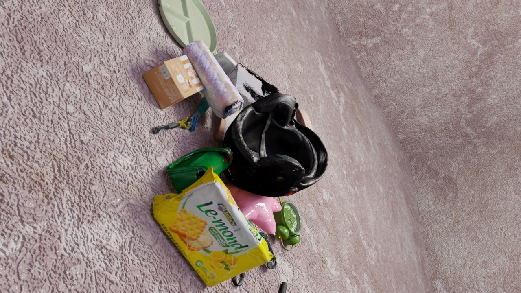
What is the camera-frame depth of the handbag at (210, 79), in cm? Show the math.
Opposite edges: (188, 43), (234, 113)
Real span parallel to the image plane ≈ 21.4 cm
Span in the image = √((234 - 188)² + (113 - 43)²) = 84 px
Focal length ≈ 370 px
Distance = focal length · real span / span in the image = 370 · 21.4 / 84 = 94.3 cm
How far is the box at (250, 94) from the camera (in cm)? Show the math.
Opposite edges: (216, 140), (275, 86)
Real span parallel to the image plane ≈ 23.7 cm
Span in the image = √((275 - 216)² + (140 - 86)²) = 80 px
Distance = focal length · real span / span in the image = 370 · 23.7 / 80 = 109.6 cm
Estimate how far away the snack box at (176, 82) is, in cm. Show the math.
Opposite edges: (151, 93), (194, 70)
Real span parallel to the image plane ≈ 11.6 cm
Span in the image = √((194 - 151)² + (93 - 70)²) = 49 px
Distance = focal length · real span / span in the image = 370 · 11.6 / 49 = 87.6 cm
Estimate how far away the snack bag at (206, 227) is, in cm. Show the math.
Opposite edges: (154, 197), (273, 256)
Real span parallel to the image plane ≈ 27.8 cm
Span in the image = √((273 - 154)² + (256 - 197)²) = 133 px
Distance = focal length · real span / span in the image = 370 · 27.8 / 133 = 77.3 cm
